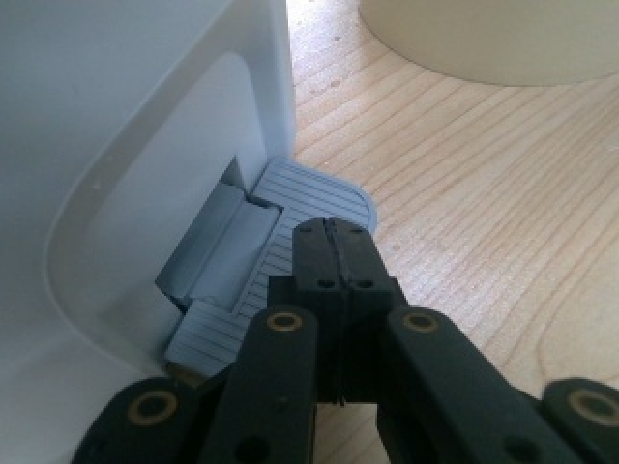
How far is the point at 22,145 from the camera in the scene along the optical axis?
44mm

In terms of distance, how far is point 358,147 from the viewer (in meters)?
0.15

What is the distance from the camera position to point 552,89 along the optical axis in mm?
161

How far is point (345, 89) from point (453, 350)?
5.09 inches

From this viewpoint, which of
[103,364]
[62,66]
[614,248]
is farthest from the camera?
[614,248]

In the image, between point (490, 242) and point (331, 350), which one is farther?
point (490, 242)

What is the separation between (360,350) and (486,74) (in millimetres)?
130

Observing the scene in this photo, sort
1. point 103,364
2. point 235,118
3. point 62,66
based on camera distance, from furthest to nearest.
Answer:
1. point 235,118
2. point 103,364
3. point 62,66

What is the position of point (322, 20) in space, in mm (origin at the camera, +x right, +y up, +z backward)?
(6, 98, -194)

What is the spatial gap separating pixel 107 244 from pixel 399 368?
52mm

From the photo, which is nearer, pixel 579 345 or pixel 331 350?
pixel 331 350

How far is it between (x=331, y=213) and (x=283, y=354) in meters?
0.07

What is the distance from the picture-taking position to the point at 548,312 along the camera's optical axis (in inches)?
4.70

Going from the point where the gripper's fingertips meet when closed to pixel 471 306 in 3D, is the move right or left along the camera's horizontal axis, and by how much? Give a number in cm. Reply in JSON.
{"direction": "right", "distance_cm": 4.2}

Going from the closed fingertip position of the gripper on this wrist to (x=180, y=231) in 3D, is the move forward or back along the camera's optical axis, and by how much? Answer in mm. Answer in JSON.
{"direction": "back", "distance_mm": 19}

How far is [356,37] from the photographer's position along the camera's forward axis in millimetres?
185

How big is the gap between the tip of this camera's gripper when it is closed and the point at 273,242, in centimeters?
1.6

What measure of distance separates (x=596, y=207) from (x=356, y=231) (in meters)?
0.09

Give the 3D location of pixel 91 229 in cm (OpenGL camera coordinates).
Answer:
(-3.4, 0.0, -6.4)

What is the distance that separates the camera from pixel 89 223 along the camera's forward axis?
63mm

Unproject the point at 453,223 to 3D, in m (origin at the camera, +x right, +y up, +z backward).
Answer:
(0.045, 0.003, -0.136)

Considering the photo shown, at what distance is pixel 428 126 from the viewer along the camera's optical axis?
6.18 inches

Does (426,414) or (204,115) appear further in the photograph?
(204,115)

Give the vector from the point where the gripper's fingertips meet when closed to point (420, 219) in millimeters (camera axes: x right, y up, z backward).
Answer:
(32, 11, -24)

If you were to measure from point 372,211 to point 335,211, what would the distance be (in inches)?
0.47

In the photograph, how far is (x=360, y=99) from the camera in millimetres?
166

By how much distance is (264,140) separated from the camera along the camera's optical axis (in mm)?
125
